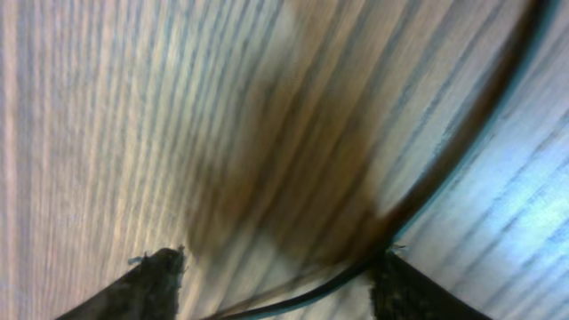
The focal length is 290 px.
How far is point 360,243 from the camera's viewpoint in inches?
3.80

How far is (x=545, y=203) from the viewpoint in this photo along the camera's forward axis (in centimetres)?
8.1

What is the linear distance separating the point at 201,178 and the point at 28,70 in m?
0.069

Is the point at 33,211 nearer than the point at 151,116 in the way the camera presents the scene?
No

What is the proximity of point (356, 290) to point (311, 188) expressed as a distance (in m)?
0.044

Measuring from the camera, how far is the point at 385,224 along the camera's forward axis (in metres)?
0.093

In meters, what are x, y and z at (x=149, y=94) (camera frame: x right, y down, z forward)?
(-0.042, -0.020, 0.092)

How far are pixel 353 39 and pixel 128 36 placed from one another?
0.066m

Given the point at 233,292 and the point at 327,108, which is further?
the point at 233,292

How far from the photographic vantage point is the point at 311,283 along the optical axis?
10.7cm

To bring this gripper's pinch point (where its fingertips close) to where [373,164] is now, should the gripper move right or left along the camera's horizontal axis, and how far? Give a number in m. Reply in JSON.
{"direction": "right", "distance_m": 0.028}

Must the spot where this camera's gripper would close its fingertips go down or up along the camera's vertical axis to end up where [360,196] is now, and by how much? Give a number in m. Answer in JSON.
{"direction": "up", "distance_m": 0.023}

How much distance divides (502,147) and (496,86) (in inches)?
0.66

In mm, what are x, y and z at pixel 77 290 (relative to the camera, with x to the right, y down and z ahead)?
(-96, 62, 134)

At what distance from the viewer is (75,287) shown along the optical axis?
5.28 inches

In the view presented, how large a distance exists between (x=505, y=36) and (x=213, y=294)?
0.422 ft

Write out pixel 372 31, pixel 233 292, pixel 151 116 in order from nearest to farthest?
1. pixel 372 31
2. pixel 151 116
3. pixel 233 292

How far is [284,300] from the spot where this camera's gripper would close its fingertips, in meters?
0.027

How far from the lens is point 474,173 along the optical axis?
0.082 m

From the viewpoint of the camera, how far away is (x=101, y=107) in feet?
0.317

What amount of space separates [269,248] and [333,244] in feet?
0.076

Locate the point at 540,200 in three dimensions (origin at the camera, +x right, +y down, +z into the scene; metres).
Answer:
(0.073, 0.012, 0.081)

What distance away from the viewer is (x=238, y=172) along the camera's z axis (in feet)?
0.314

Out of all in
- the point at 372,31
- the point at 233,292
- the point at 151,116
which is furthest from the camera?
the point at 233,292

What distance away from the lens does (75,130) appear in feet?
0.336

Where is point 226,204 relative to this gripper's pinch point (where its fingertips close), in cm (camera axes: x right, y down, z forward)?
(-1.9, -1.9, 0.7)

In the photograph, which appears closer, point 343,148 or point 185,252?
point 343,148
